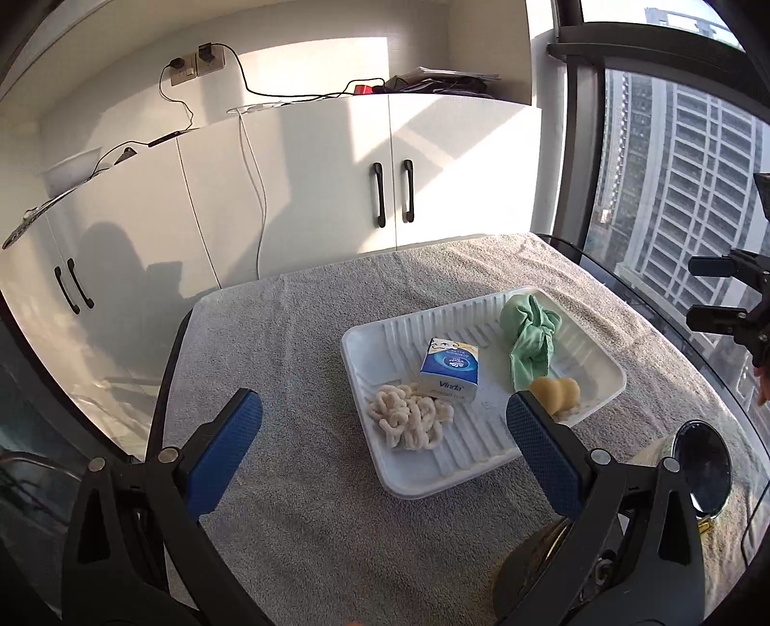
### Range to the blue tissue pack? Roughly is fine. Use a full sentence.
The blue tissue pack sits 25 cm from the camera.

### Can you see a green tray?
no

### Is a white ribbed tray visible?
yes

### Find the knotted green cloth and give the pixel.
(527,340)

